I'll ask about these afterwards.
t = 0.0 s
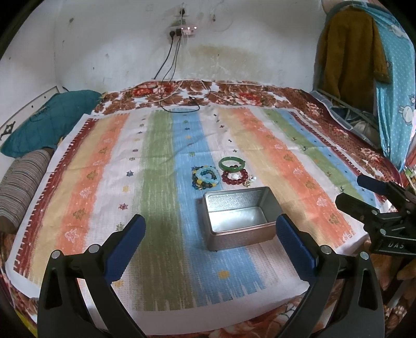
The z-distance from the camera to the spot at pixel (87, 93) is 68.3 cm.
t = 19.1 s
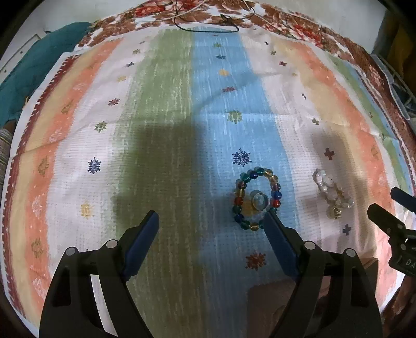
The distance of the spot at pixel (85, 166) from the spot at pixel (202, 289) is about 20.3 cm.
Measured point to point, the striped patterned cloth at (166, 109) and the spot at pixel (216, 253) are 19.0 cm apart.
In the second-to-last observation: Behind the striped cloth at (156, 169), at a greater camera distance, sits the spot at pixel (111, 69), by 32.4 cm.
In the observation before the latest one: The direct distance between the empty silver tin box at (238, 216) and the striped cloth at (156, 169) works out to 25.8 cm.
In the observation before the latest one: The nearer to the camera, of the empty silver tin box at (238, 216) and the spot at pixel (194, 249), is the spot at pixel (194, 249).
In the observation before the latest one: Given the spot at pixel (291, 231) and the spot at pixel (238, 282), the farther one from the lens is the spot at pixel (238, 282).
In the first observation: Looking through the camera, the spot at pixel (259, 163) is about 48.5 cm away.
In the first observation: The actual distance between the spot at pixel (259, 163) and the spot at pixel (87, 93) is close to 104.9 cm.
